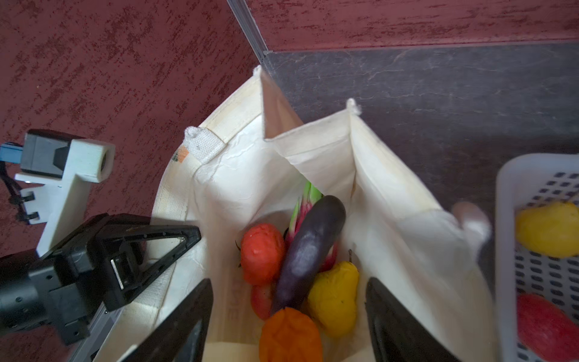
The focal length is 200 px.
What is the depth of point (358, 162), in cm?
16.0
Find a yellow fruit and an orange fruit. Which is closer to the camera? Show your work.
Yellow fruit: at (333, 297), depth ≈ 24.3 cm
Orange fruit: at (289, 335), depth ≈ 21.6 cm
Depths: 21.6 < 24.3
Answer: orange fruit
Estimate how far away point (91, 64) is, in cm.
40.5
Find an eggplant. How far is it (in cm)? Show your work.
Pixel: (308, 250)
Endpoints: (289, 247), (321, 265)
Apparent size = √((321 − 289)² + (265 − 247)²) = 37 px
Real size ≈ 4.4 cm
Depth = focal length × real size ÷ apparent size = 200 × 4.4 ÷ 37 = 23.8 cm
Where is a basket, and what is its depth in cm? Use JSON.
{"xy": [514, 175], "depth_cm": 22.3}
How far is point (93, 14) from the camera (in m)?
0.391
